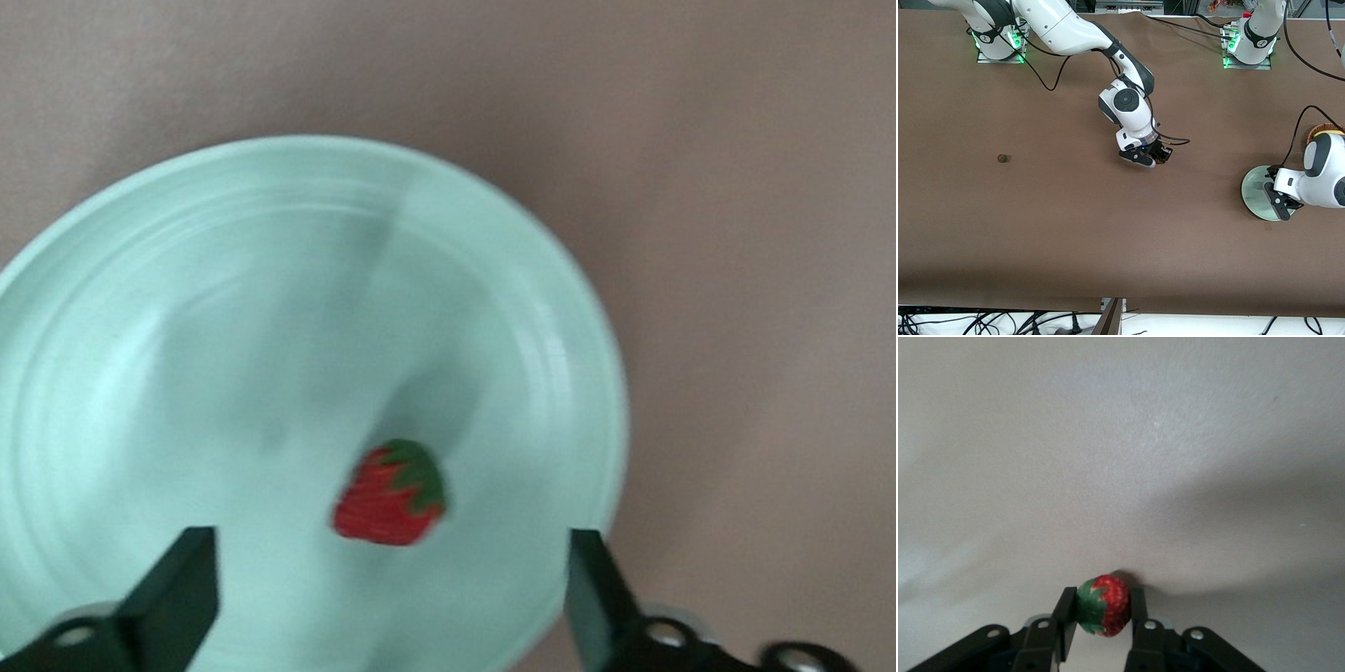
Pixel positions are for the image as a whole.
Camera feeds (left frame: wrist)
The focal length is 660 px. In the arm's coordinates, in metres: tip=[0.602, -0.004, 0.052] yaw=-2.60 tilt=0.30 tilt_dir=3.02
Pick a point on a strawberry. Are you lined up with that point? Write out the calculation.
Strawberry: pixel (389, 496)
Where the gripper would land: (375, 481)
Error right in the image ≈ 0.004 m
Error up in the image ≈ -0.003 m
Image right, in the arm's axes = (cos(yaw), sin(yaw)) = (cos(-2.60), sin(-2.60)) = (-0.857, -0.516)
Image up, in the arm's axes = (-sin(yaw), cos(yaw)) = (0.516, -0.857)
Move = error right · image right + error up · image up = 0.004 · (-0.857, -0.516) + (-0.003) · (0.516, -0.857) = (-0.005, 0.001) m
Target = tip + move = (0.602, -0.004) + (-0.005, 0.001) = (0.597, -0.003) m
Length of the move = √((-0.005)² + 0.001²) = 0.005 m
Lined up (within 0.02 m)? 0.005 < 0.02, so yes
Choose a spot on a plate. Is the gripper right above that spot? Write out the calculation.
Plate: pixel (40, 330)
Where the gripper would land: (375, 481)
Error right in the image ≈ -0.087 m
Error up in the image ≈ 0.052 m
Image right, in the arm's axes = (cos(yaw), sin(yaw)) = (cos(-2.60), sin(-2.60)) = (-0.857, -0.516)
Image up, in the arm's axes = (-sin(yaw), cos(yaw)) = (0.516, -0.857)
Move = error right · image right + error up · image up = -0.087 · (-0.857, -0.516) + 0.052 · (0.516, -0.857) = (0.101, 0.000) m
Target = tip + move = (0.602, -0.004) + (0.101, 0.000) = (0.703, -0.004) m
Length of the move = √(0.101² + 0.000²) = 0.101 m
Lined up (within 0.02 m)? 0.101 ≥ 0.02, so no
